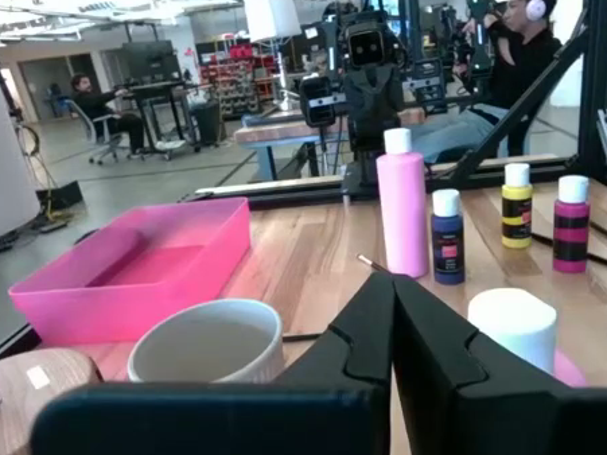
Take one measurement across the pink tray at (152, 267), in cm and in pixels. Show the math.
Actual span ≈ 28.3 cm
Opposite edges: (35, 327), (248, 213)
Span in pixels = √((248 − 35)² + (327 − 213)²) = 242 px
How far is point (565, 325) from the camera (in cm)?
38.1
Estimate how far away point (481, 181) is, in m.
0.764
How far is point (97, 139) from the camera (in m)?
4.835
